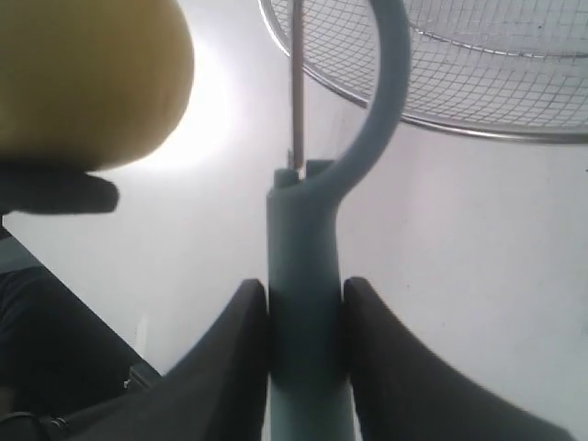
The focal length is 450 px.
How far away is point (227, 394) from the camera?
7.2 cm

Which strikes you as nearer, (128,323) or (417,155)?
(417,155)

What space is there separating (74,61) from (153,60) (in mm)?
18

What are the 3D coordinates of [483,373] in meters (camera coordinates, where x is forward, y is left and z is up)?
(0.250, -0.104, -0.095)

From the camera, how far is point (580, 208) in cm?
22.2

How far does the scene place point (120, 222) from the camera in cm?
53.7

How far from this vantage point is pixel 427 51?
276 millimetres

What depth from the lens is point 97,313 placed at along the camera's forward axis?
57.2 cm

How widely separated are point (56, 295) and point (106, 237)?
18.2 centimetres

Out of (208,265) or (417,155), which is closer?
(417,155)

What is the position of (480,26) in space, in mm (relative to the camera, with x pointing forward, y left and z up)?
(255, -105, 97)

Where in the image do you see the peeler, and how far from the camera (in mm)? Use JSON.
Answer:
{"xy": [305, 303], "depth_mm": 102}

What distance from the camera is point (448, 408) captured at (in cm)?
6.3

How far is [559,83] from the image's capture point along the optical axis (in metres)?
0.229

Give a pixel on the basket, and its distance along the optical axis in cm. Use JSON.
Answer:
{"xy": [477, 55], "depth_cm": 25.6}

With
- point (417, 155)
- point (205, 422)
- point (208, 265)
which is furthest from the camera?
point (208, 265)

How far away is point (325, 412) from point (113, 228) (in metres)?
0.502

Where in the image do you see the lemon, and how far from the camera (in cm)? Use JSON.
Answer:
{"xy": [86, 79], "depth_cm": 9.7}

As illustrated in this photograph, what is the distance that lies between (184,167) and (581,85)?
0.337 m

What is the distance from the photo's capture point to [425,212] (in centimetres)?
27.5
